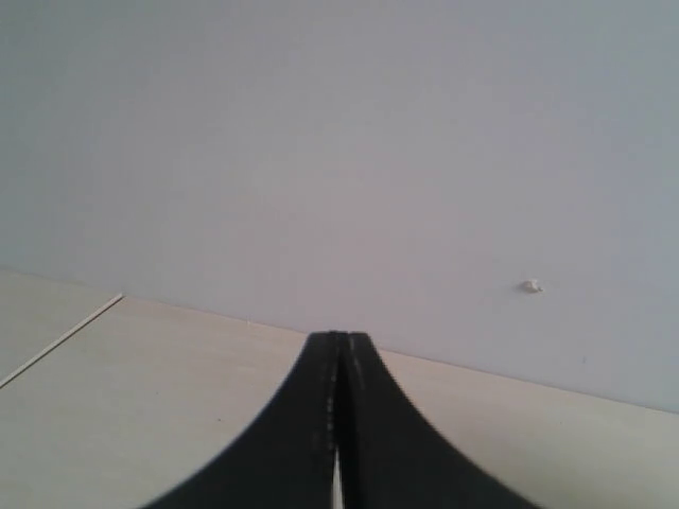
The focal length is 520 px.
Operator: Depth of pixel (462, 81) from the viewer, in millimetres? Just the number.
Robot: 514
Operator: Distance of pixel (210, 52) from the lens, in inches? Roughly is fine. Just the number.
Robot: 22
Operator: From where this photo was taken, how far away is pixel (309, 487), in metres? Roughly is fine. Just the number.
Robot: 0.06
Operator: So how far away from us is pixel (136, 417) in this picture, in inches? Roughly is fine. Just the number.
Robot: 19
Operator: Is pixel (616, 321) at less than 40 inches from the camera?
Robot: yes
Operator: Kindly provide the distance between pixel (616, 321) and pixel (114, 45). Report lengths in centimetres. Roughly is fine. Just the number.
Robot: 62
